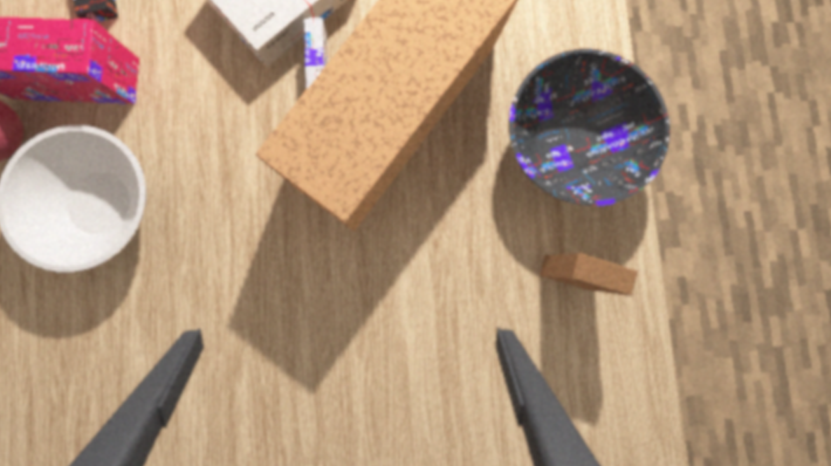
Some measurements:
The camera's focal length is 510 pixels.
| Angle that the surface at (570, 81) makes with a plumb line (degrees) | 39 |
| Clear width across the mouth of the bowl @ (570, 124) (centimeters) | 14.1 |
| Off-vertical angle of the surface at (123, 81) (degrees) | 0 |
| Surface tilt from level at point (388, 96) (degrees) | 0 |
